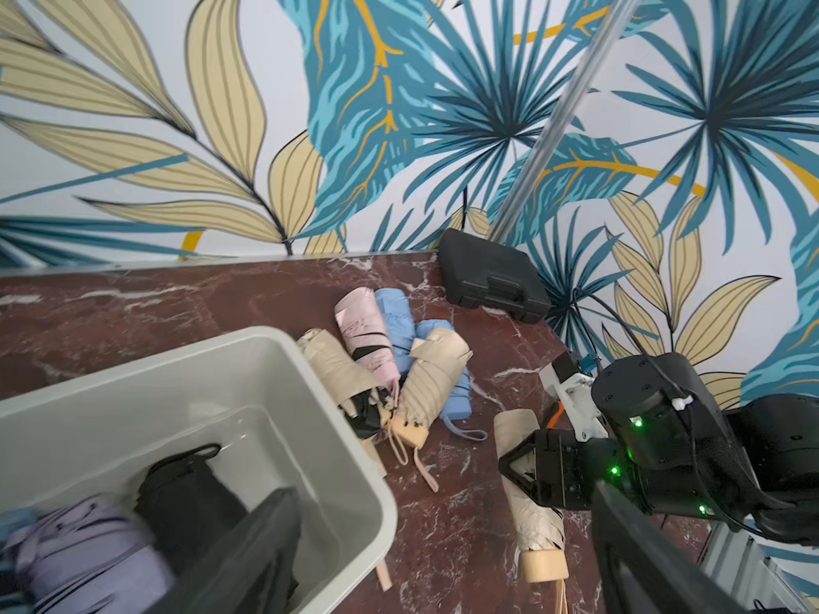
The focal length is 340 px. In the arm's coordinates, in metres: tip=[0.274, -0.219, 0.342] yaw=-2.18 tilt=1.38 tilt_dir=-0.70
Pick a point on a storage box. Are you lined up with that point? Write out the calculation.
Storage box: pixel (59, 444)
Going straight down, the gripper lands: below the image
Offset right in the image ≈ -0.198 m
Offset up in the image ≈ 0.092 m
Image right, in the arm's axes = (cos(yaw), sin(yaw)) = (cos(-2.18), sin(-2.18)) = (-0.572, -0.820)
Image up, in the arm's axes = (-sin(yaw), cos(yaw)) = (0.820, -0.572)
Move = offset right · image right + offset up · image up = -0.198 · (-0.572, -0.820) + 0.092 · (0.820, -0.572) = (0.189, 0.110) m
Goal = tip + move = (0.274, -0.219) + (0.189, 0.110) = (0.463, -0.109) m
Length of the move = √(0.189² + 0.110²) = 0.219 m
Lined up (within 0.02 m)? 0.219 ≥ 0.02, so no
